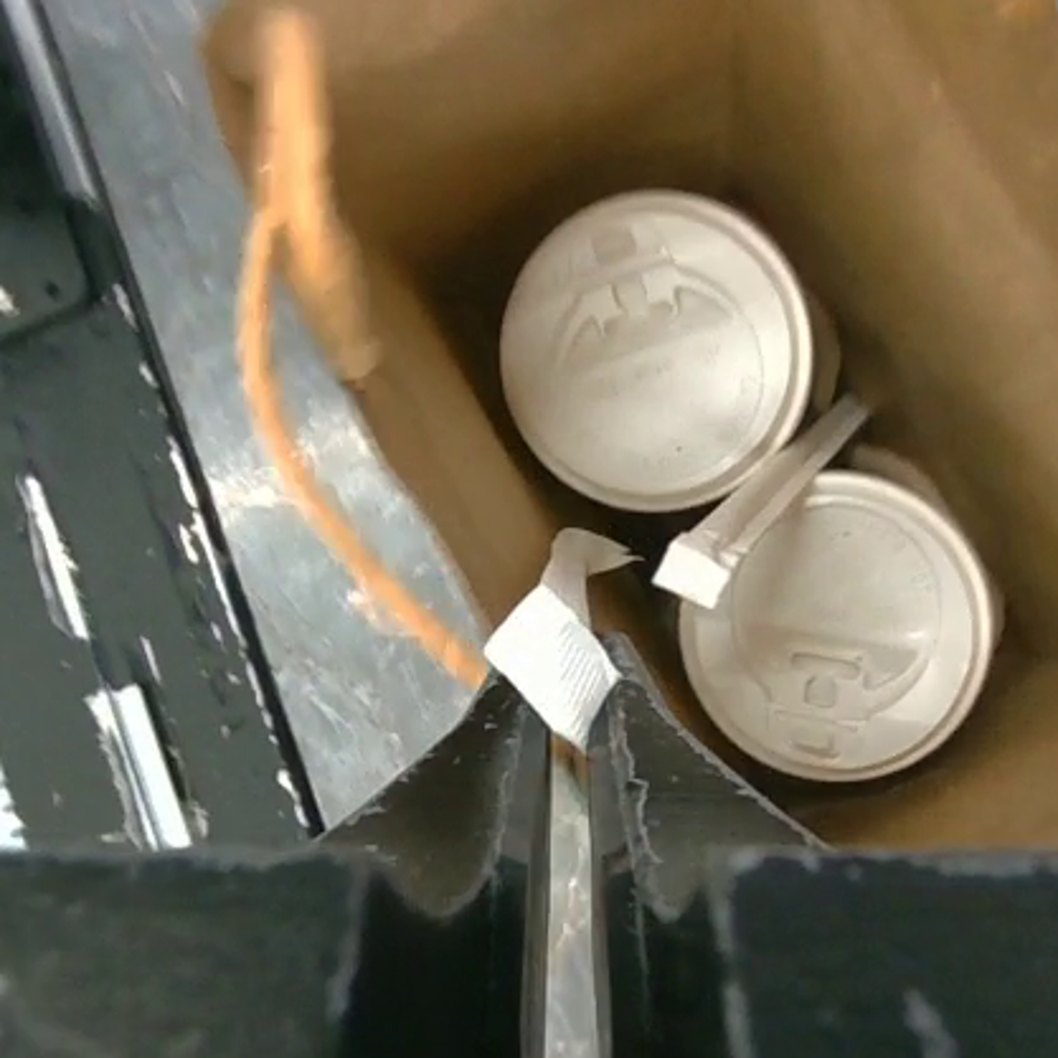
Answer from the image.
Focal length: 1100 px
For the white lid at (653, 336), is its width over 4 cm?
yep

Report the depth value at the bag.
About 27.4 cm.

Can you tell how far the white lid at (653, 336) is from the camera?
Approximately 30.4 cm.

Not the pixel distance, the real one: how far is the bag at (780, 64) from the white lid at (653, 336)?
approx 7.6 cm

